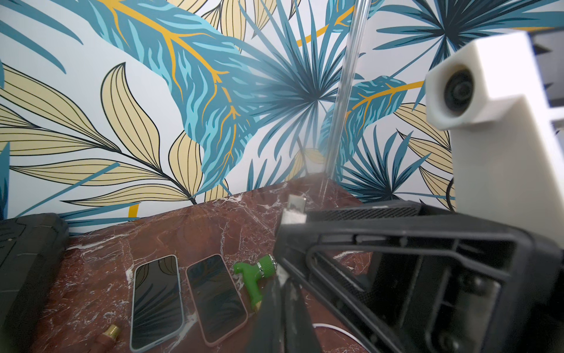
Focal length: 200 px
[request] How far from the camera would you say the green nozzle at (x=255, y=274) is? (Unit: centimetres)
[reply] Maybe 39.0 centimetres.
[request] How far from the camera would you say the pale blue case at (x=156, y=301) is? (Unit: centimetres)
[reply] Maybe 34.4 centimetres.
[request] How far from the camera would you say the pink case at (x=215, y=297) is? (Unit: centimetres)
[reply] Maybe 36.0 centimetres.
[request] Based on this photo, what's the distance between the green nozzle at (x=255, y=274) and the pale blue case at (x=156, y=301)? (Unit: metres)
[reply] It's about 0.175 metres.
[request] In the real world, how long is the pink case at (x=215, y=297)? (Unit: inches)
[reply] Probably 5.8 inches.
